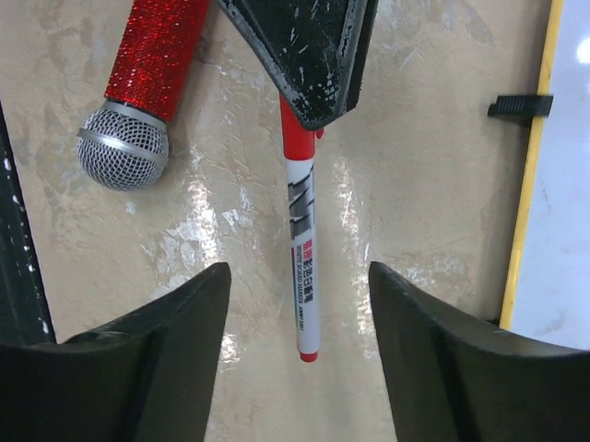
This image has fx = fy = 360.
fingertips → the red-capped marker near (298, 140) (millimetres)	56
remaining TCP advance to the red glitter microphone near (123, 137) (millimetres)	82
the red glitter microphone near (123, 137) lateral position vs fingertips (millimetres)	left: 97
